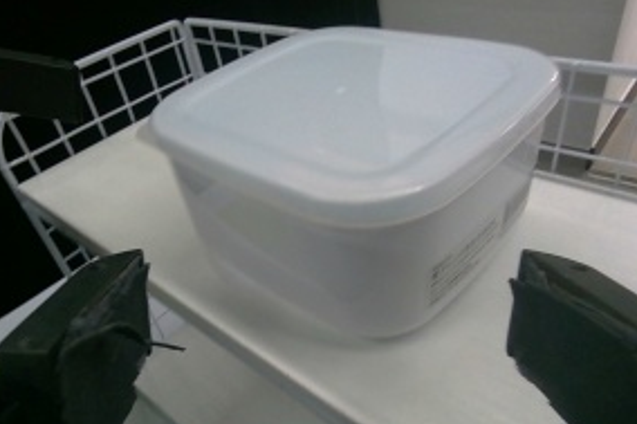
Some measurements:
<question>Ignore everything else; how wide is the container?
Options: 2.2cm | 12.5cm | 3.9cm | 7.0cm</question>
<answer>12.5cm</answer>
